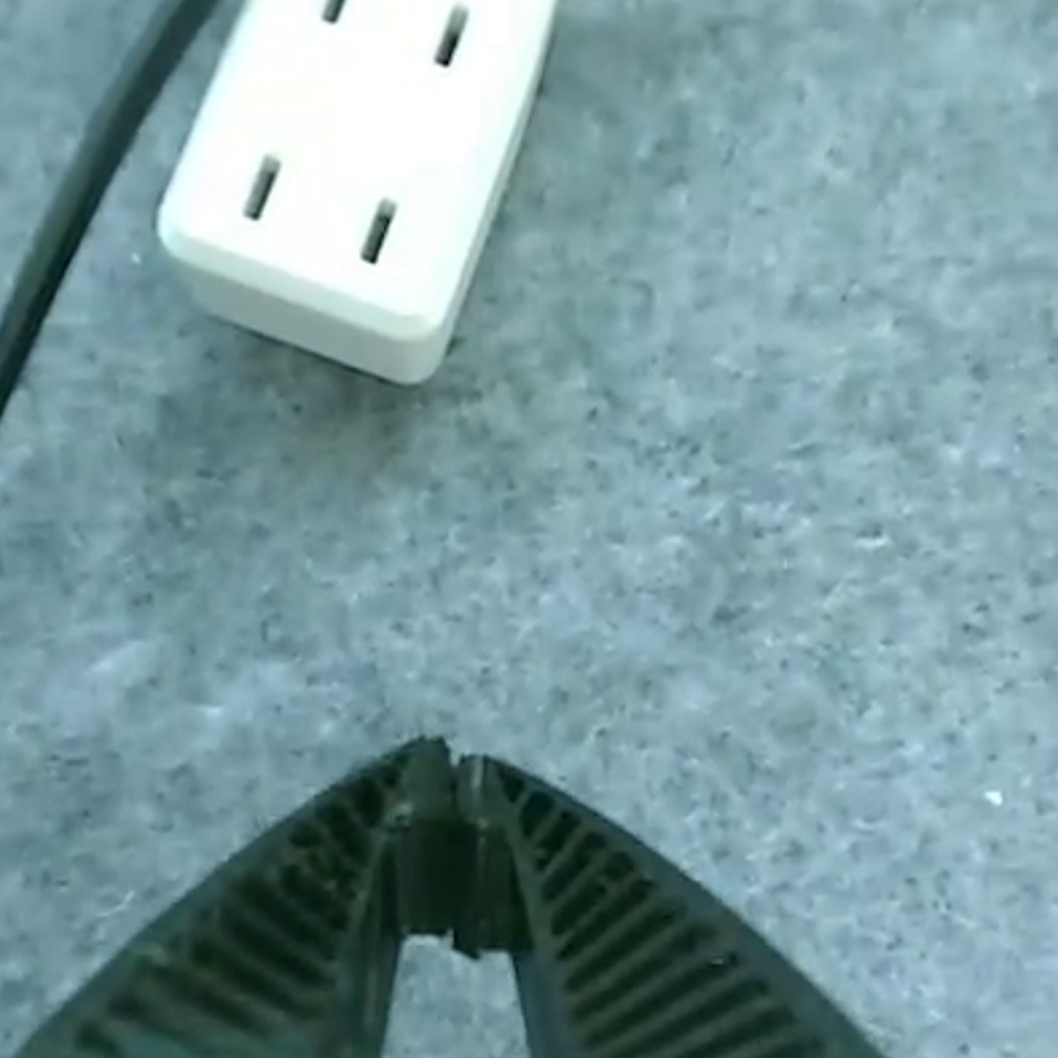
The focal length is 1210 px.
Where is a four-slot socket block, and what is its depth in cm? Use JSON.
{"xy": [374, 130], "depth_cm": 12.3}
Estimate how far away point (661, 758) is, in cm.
14.1
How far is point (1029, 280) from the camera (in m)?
0.144
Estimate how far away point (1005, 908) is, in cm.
14.0
